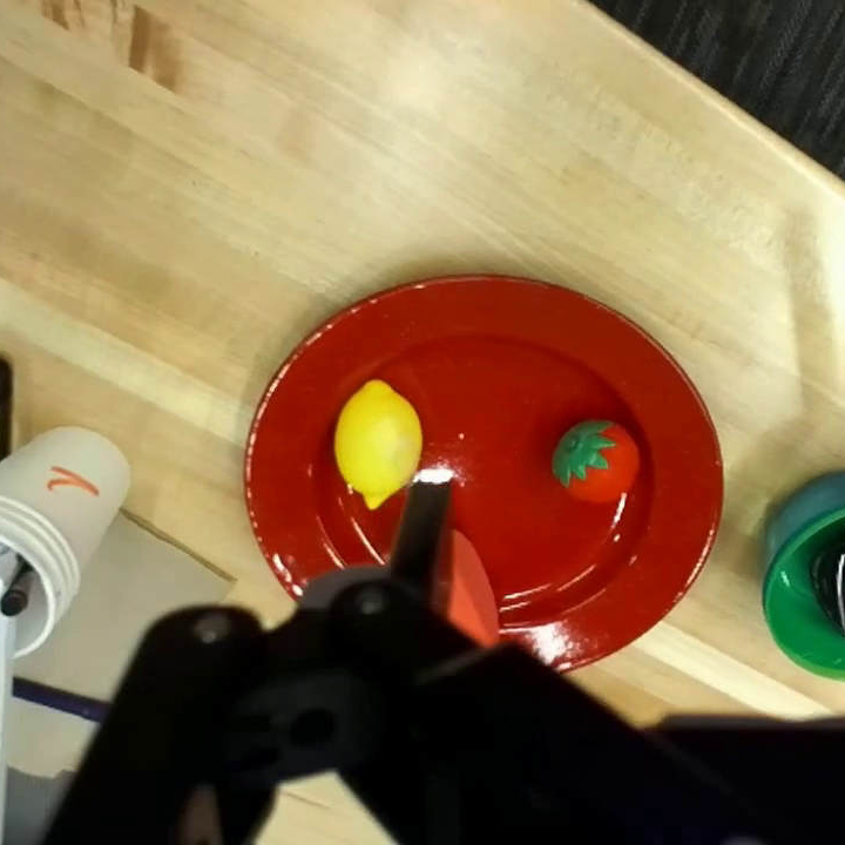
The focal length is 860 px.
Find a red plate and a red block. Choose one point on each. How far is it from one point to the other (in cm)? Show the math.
Red plate: at (508, 376), depth ≈ 45.3 cm
Red block: at (472, 593), depth ≈ 47.0 cm
Difference across the image ≈ 12.0 cm
Depth difference = 47.0 - 45.3 = 1.7 cm
Total distance = sqrt(difference across the image^2 + depth difference^2) = sqrt(12.0^2 + 1.7^2) = 12.1 cm
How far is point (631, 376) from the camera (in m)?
0.436
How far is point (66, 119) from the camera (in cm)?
39.7
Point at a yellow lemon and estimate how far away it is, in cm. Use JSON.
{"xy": [379, 444], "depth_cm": 43.5}
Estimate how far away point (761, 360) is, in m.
0.452
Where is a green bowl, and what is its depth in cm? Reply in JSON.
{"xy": [825, 657], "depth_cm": 49.7}
